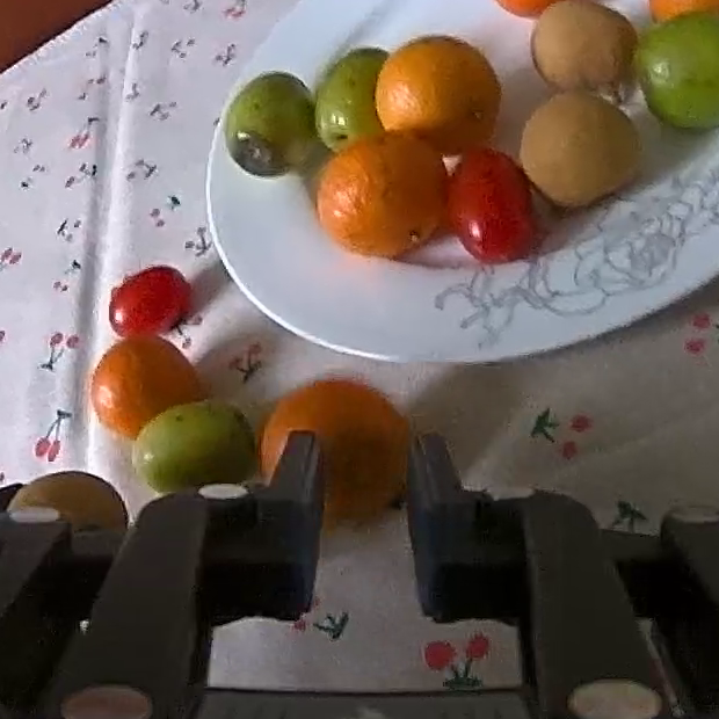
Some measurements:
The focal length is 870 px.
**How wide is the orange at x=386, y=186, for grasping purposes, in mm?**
33

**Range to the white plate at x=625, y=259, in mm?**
188

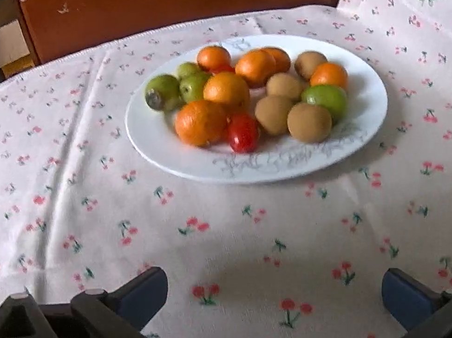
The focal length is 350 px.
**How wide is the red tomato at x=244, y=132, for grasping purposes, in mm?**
21

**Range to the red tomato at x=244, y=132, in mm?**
216

